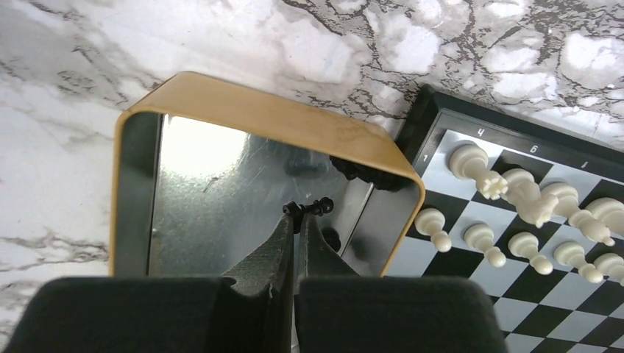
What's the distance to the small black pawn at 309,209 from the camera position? Approximately 0.148 m.
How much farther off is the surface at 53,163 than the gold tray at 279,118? Just about 0.038 m.
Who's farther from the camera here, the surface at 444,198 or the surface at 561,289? It would be the surface at 561,289.
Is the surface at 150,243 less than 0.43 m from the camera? Yes.
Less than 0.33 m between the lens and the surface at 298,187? Yes.
